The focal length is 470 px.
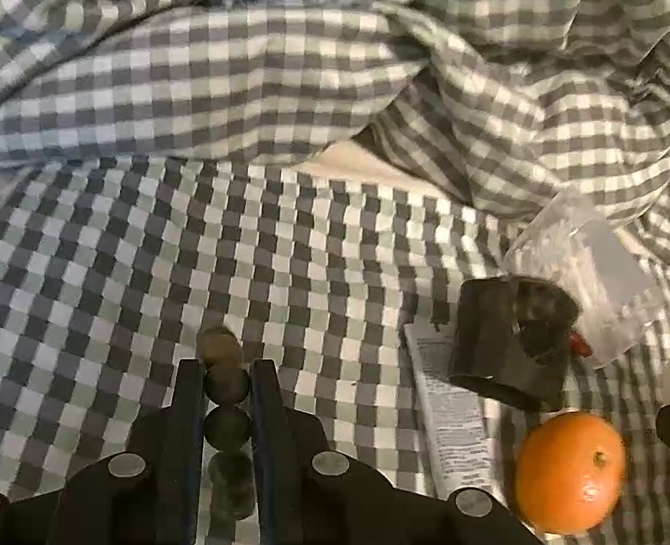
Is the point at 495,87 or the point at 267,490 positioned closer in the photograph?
the point at 267,490

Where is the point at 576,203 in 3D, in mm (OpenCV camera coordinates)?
(137, -36, 238)

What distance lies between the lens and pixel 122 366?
0.177 m

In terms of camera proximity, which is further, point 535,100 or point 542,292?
point 535,100

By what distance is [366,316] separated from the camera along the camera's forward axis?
0.745 ft

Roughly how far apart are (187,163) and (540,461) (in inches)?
8.95

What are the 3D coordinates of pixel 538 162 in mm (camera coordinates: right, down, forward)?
(126, -63, 263)

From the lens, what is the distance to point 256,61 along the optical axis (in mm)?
218

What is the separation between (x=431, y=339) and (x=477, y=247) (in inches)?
2.96

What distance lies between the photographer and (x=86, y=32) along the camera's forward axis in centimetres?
18.8

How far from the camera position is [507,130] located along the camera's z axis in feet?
0.825

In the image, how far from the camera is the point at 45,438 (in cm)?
14.6

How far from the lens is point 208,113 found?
8.85 inches

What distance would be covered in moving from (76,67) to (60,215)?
77 millimetres

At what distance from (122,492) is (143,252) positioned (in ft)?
0.526

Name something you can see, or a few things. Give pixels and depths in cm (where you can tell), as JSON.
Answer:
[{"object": "dark bead bracelet", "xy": [217, 343]}, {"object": "clear jar", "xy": [576, 281]}, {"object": "dark cup", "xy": [507, 343], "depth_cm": 19.4}, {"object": "white tube", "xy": [450, 419], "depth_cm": 19.8}]

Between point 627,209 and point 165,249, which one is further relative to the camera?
point 627,209

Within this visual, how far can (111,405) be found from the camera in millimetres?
165
